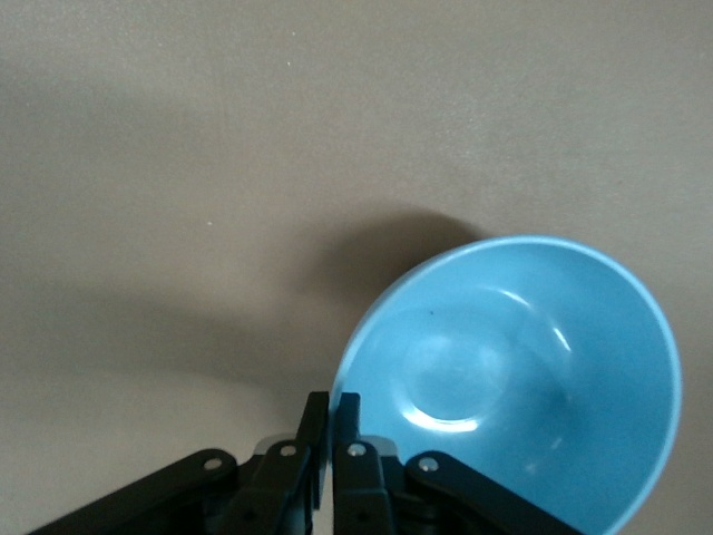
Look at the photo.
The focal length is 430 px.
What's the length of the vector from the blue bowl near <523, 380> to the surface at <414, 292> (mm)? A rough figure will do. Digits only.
63
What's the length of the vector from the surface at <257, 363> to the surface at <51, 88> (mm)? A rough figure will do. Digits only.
128
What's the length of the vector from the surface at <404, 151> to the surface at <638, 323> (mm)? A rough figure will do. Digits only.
107
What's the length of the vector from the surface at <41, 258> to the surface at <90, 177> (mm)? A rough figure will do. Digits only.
37
